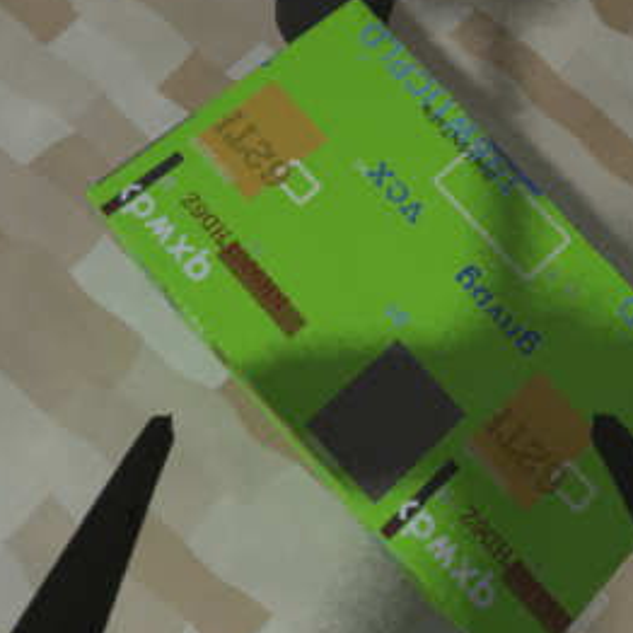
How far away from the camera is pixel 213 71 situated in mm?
305

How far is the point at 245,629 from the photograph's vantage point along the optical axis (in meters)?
0.27

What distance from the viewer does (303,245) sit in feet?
0.68

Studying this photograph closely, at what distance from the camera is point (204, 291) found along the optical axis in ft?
0.66

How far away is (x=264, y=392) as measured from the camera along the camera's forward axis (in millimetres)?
199

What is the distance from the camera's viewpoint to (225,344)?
0.656 feet

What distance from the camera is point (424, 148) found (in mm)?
216
